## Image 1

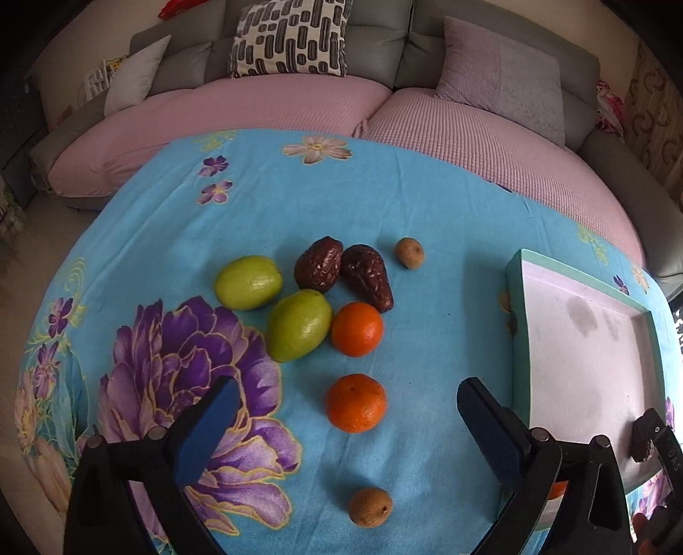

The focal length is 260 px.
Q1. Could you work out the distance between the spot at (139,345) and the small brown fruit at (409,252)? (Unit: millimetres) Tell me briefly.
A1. Best guess: 229 mm.

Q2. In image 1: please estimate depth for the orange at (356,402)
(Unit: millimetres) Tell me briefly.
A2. The depth is 134 mm.

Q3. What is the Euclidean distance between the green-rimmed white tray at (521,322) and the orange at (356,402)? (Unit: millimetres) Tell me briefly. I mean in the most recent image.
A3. About 139 mm.

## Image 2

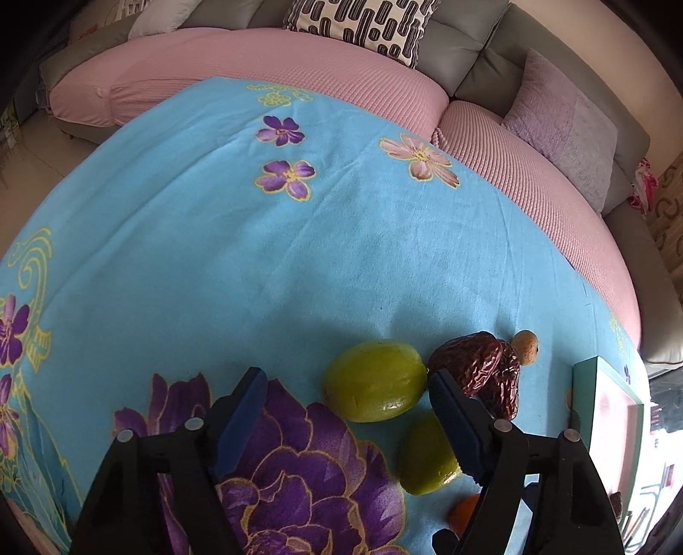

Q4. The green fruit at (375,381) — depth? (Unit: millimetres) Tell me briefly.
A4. I'd estimate 101 mm.

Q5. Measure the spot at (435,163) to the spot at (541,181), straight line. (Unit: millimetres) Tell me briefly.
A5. Around 298 mm.

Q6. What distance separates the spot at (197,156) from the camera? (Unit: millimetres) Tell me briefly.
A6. Around 148 mm.

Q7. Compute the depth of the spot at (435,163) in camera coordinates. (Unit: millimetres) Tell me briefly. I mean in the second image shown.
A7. Looks like 226 mm.

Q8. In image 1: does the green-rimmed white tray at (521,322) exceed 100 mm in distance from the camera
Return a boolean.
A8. True

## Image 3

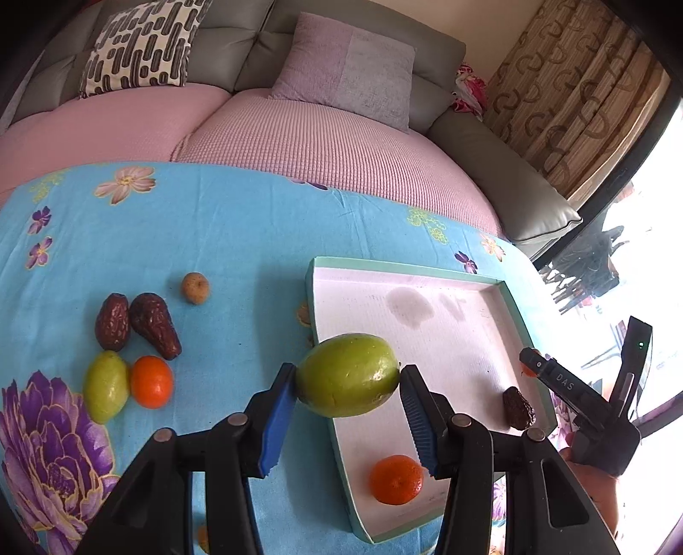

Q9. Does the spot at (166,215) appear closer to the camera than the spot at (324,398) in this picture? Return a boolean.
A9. False

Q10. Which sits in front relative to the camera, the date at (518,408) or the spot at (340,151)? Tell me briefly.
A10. Should be the date at (518,408).

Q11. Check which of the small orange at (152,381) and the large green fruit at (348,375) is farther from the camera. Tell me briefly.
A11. Farther: the small orange

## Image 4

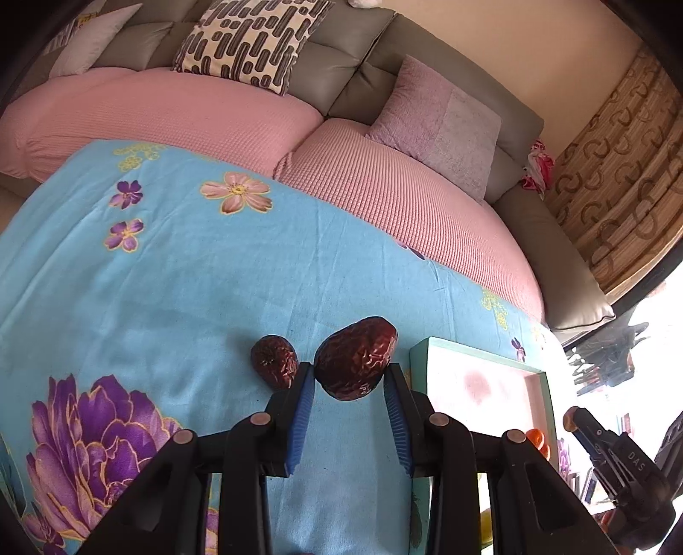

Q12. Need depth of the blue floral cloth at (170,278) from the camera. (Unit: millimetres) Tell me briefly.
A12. About 184 mm from the camera.

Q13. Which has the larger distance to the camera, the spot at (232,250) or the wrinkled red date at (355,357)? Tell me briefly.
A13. That would be the spot at (232,250).

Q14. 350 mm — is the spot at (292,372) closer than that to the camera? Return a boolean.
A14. True

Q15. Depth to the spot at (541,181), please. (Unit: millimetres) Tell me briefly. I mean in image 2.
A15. That's 340 mm.

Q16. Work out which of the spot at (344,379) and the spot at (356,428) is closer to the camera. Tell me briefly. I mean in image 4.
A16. I'd say the spot at (344,379).

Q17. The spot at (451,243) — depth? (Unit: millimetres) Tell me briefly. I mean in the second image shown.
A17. Somewhere near 186 mm.

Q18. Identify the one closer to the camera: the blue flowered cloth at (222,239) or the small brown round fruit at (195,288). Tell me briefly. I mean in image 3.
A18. The small brown round fruit is nearer.

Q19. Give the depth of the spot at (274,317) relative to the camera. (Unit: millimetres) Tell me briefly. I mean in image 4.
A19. Roughly 217 mm from the viewpoint.

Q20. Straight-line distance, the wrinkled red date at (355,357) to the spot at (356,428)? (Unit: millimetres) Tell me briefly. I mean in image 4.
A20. About 114 mm.

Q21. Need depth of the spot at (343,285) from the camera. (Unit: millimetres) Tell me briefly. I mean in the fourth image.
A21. It's roughly 270 mm from the lens.

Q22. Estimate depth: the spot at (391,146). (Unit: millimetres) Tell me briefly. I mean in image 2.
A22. Looks like 214 mm.

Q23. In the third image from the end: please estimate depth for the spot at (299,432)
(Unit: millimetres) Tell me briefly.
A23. About 108 mm.

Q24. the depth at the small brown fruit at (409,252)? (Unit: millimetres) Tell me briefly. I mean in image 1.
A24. About 201 mm from the camera.

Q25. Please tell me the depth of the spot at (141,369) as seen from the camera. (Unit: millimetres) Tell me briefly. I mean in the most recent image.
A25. Close to 140 mm.

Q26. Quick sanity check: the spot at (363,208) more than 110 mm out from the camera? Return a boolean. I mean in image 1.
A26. True

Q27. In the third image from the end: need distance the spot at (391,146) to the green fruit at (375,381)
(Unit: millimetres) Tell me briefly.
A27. 214 mm or so.

